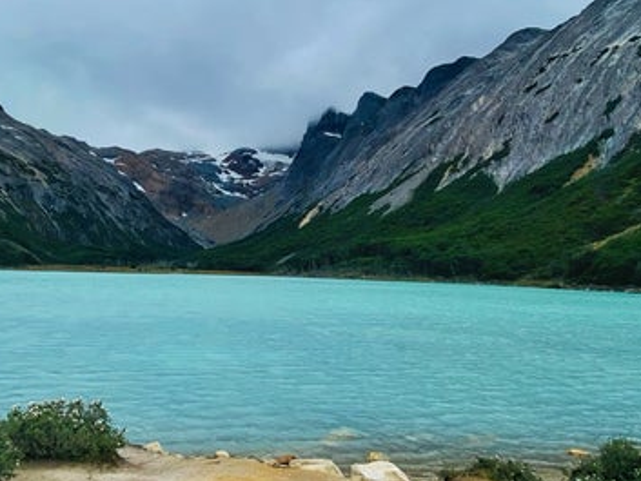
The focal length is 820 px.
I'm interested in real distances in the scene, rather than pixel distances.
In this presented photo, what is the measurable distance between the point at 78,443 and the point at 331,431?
10.5m

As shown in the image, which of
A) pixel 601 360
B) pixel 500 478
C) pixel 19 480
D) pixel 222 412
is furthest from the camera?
pixel 601 360

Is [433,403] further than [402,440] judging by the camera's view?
Yes

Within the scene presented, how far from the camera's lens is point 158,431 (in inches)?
987

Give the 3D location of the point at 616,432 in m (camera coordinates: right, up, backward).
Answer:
(9.51, -6.21, -27.08)

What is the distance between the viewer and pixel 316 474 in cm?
1724

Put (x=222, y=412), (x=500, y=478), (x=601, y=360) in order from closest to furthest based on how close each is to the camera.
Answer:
(x=500, y=478)
(x=222, y=412)
(x=601, y=360)

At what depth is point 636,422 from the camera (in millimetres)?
28931

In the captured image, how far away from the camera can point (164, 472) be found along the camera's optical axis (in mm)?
16810

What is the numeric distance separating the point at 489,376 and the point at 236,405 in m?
14.5

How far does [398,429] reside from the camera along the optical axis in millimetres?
26340

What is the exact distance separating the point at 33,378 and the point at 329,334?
88.5 ft

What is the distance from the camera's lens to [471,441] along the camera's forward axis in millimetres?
24870

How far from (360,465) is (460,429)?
9.03 meters

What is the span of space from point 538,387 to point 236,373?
1333 centimetres

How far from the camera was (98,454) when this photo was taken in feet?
55.8

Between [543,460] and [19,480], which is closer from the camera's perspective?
[19,480]

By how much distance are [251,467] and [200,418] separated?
393 inches

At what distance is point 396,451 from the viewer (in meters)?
23.4

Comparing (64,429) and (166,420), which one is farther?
(166,420)

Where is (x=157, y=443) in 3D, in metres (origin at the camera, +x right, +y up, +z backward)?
(-4.28, -5.31, -21.19)

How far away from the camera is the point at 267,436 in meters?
24.8

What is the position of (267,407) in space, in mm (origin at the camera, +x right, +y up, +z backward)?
(-1906, -5994, -29354)
